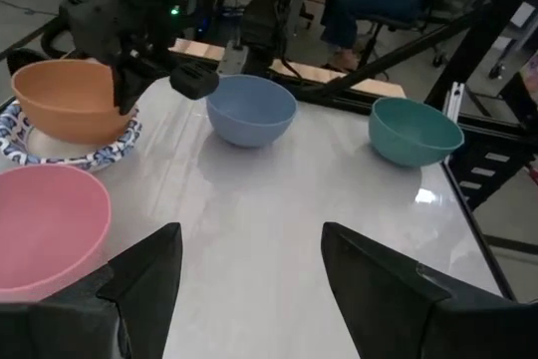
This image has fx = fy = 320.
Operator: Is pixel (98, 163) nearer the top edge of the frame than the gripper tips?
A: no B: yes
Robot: B
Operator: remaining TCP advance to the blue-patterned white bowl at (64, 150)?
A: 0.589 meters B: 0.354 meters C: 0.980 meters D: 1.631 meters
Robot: B
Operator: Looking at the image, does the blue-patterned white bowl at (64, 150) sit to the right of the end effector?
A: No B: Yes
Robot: A
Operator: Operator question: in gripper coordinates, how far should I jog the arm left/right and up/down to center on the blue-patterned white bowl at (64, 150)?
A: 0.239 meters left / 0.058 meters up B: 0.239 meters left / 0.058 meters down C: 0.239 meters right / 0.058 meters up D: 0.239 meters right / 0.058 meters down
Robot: B
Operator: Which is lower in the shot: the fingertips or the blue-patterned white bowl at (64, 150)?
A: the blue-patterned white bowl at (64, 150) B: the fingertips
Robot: B
